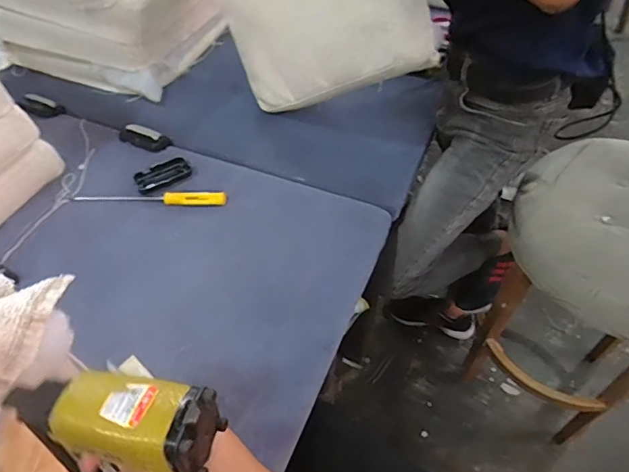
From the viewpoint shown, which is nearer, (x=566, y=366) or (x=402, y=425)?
(x=402, y=425)

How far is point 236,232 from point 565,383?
4.286ft

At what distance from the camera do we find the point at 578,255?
89.9 cm

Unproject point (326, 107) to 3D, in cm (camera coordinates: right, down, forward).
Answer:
(2.5, -27.7, 101.8)

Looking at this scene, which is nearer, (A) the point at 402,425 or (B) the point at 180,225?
(B) the point at 180,225

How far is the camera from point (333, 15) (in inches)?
30.09

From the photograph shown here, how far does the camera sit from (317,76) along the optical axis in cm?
87.4

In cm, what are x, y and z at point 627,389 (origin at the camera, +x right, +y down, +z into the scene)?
(67.2, 33.1, 104.2)

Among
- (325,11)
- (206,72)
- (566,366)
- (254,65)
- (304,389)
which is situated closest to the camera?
(304,389)

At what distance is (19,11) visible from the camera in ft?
3.54

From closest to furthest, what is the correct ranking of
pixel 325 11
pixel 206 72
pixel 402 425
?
pixel 325 11, pixel 206 72, pixel 402 425

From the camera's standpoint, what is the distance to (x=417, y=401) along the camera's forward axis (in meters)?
1.50

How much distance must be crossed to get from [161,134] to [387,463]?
1100 millimetres

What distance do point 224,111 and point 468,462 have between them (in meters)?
1.17

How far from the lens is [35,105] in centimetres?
111.7

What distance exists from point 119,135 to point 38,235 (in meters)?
0.29

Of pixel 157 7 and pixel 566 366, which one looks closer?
pixel 157 7

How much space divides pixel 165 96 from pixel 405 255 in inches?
27.12

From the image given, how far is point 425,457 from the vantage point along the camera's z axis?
138.0 cm

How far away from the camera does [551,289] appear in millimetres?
924

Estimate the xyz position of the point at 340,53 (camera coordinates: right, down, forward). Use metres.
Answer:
(0.044, -0.308, 0.798)

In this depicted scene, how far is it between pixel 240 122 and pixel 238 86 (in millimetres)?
118

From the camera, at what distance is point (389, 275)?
100.3cm
